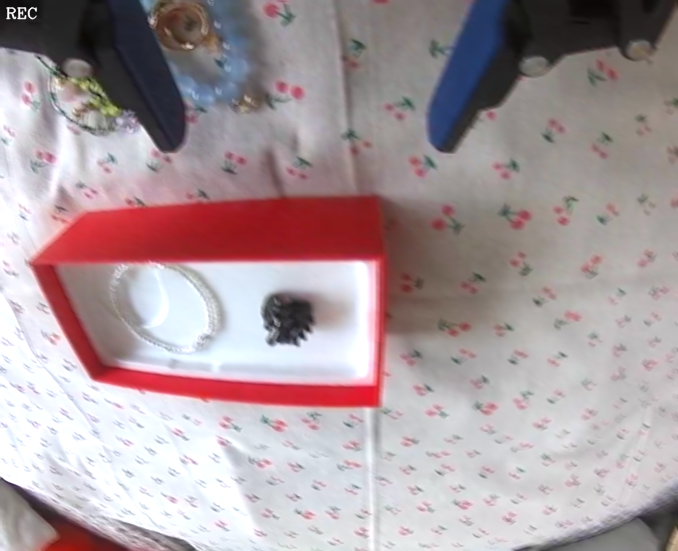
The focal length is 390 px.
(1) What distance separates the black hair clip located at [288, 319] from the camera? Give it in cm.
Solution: 18 cm.
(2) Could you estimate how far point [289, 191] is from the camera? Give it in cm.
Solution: 19 cm.
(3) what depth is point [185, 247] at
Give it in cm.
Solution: 16 cm.
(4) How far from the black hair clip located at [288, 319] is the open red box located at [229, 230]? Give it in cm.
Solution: 5 cm.
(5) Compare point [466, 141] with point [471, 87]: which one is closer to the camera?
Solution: Point [471, 87].
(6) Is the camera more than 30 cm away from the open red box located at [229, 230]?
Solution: No.
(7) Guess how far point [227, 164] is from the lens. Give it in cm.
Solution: 18 cm.
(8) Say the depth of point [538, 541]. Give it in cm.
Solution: 35 cm.
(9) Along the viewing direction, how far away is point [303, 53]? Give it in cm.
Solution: 15 cm.
